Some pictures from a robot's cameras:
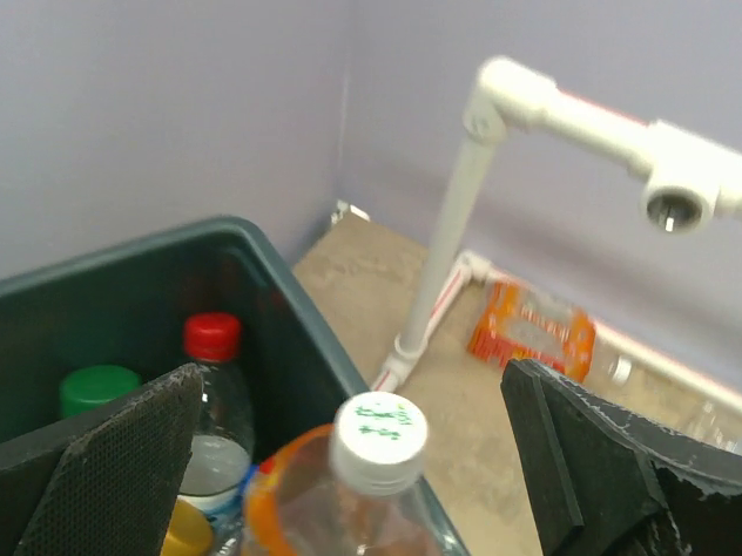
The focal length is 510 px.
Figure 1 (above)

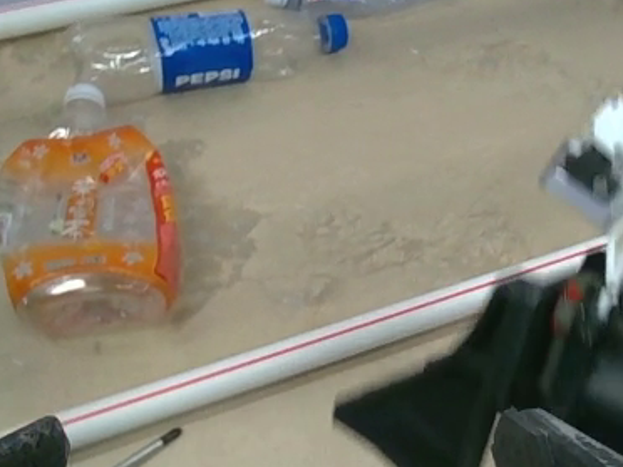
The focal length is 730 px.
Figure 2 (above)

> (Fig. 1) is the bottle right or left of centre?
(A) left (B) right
A
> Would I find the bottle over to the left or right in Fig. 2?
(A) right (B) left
B
